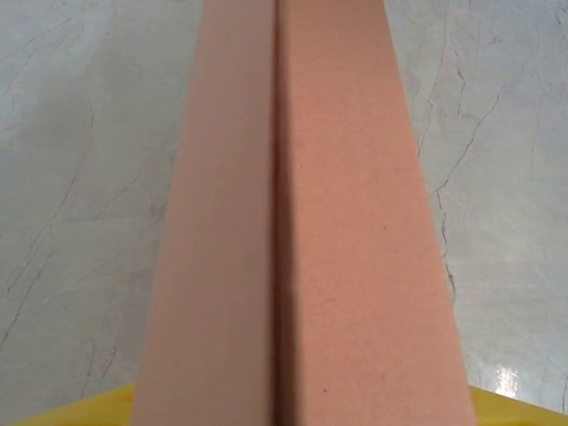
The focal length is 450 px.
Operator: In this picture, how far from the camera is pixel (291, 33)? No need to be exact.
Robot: around 86mm
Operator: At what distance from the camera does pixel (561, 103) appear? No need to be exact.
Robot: around 263mm
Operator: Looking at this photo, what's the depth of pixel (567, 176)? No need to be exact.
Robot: around 230mm
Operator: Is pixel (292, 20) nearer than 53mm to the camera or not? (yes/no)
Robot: no
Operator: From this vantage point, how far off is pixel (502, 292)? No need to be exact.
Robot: around 187mm
